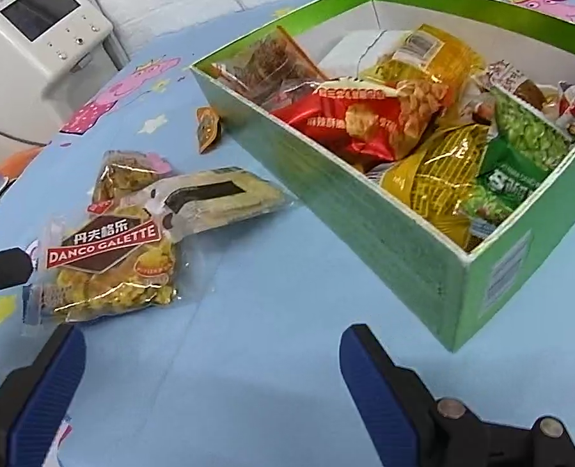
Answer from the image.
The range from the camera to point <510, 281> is 14.5 centimetres.
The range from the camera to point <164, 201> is 21.8 centimetres.
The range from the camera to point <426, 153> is 17.7 centimetres.
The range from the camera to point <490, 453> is 6.8 centimetres.
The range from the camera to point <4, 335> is 23.9 centimetres.
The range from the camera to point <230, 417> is 17.2 centimetres.
